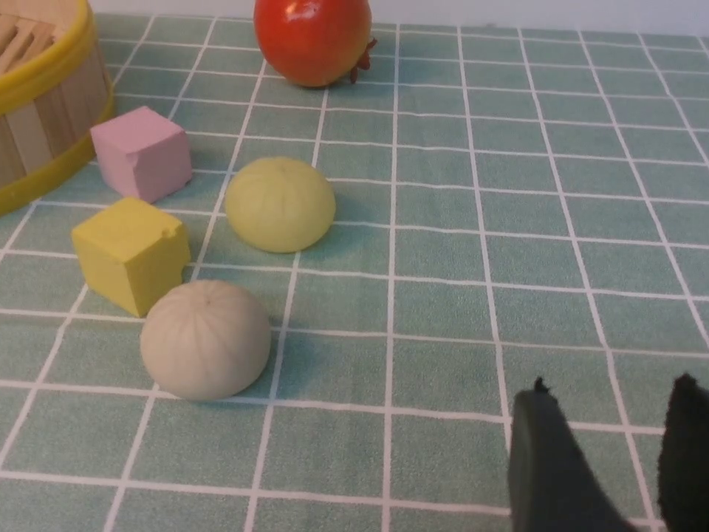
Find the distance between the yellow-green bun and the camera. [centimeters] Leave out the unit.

33

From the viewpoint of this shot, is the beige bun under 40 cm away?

Yes

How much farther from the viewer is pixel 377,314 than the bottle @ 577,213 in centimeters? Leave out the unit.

No bottle in this image

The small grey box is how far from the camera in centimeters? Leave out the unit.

Not found

